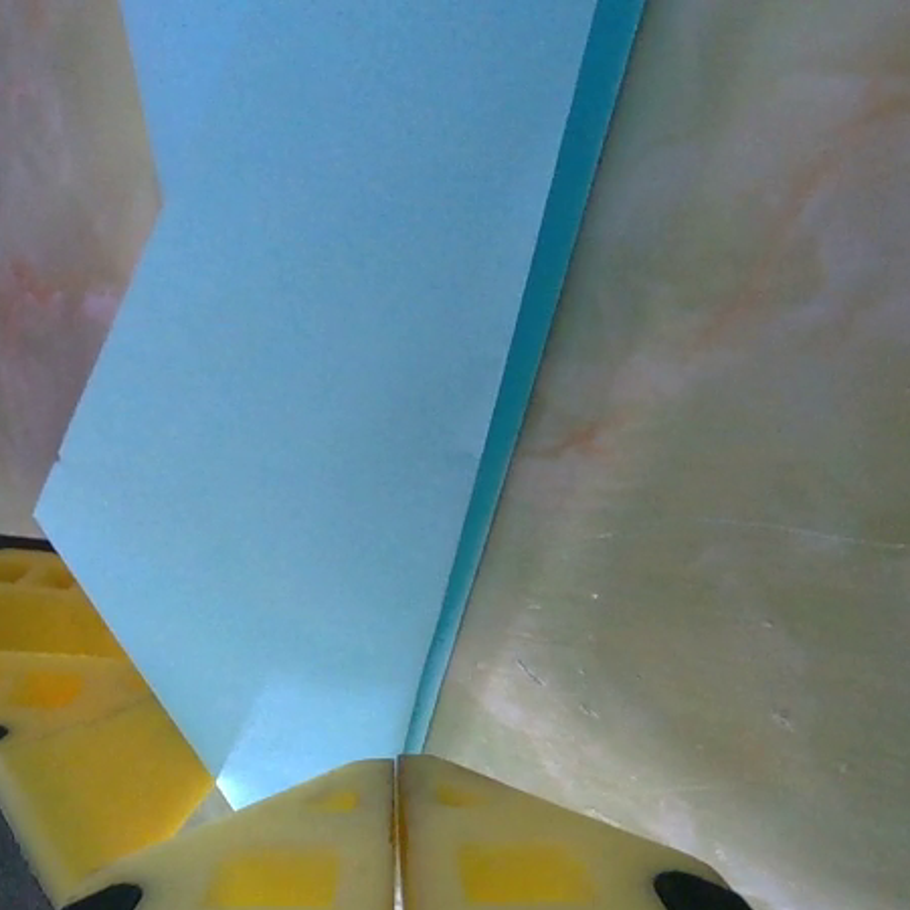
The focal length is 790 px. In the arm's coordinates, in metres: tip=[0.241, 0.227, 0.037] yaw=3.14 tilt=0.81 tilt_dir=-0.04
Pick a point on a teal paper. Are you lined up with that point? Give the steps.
Teal paper: pixel (257, 504)
Going straight down, the gripper lands at: (524, 699)
Error right in the picture ≈ -0.039 m
Error up in the picture ≈ 0.023 m
Picture right, in the arm's axes = (cos(yaw), sin(yaw)) = (cos(3.14), sin(3.14)) = (-1.000, 0.002)
Picture up, in the arm's axes = (-sin(yaw), cos(yaw)) = (-0.002, -1.000)
Move = error right × picture right + error up × picture up = -0.039 × (-1.000, 0.002) + 0.023 × (-0.002, -1.000) = (0.039, -0.023) m
New position = tip + move = (0.241, 0.227) + (0.039, -0.023) = (0.280, 0.204) m
Distance to move = √(0.039² + (-0.023)²) = 0.045 m
Lined up (within 0.02 m)? 0.045 ≥ 0.02, so no
